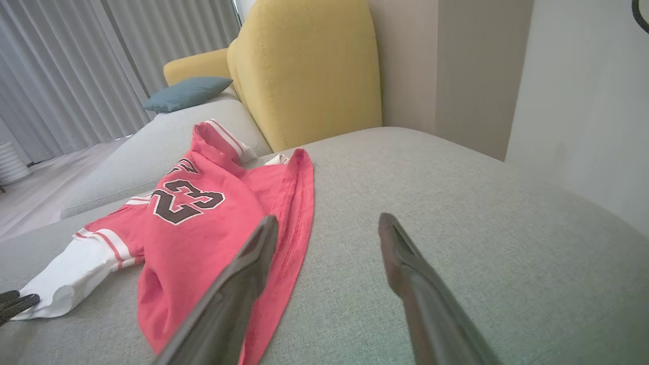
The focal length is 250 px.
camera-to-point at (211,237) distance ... 26.8 centimetres
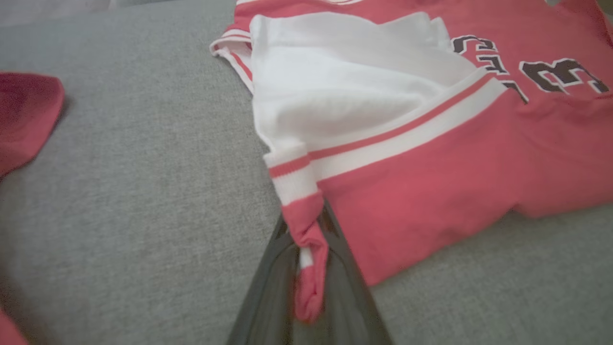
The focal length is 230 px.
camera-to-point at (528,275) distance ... 9.6 centimetres
